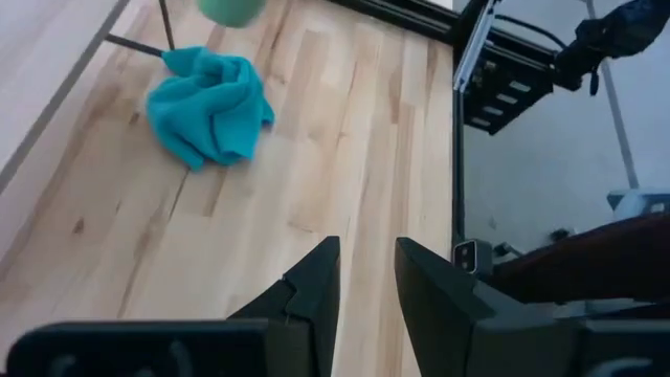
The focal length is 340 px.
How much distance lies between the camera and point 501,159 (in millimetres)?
1741

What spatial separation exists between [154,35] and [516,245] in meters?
1.612

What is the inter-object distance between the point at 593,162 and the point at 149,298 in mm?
2341

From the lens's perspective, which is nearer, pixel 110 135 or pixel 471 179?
pixel 110 135

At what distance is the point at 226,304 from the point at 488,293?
1.168 ft

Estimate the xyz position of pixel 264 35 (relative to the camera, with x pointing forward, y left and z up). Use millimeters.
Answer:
(530, 116, 246)

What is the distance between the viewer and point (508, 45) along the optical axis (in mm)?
662

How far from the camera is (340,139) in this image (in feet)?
1.624

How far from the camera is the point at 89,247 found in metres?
0.355

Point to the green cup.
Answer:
[232,12]

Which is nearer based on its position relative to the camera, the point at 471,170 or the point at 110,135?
the point at 110,135

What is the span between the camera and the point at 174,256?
14.77 inches

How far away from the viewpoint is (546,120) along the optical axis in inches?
77.55

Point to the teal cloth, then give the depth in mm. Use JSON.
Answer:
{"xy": [210, 105], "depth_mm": 399}

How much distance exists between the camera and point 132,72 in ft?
1.453

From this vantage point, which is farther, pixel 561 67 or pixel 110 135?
pixel 561 67

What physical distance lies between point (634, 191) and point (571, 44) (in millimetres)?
838

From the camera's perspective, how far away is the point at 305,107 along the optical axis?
0.500 metres

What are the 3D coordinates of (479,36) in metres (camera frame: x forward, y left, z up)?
(0.579, -0.244, 0.268)
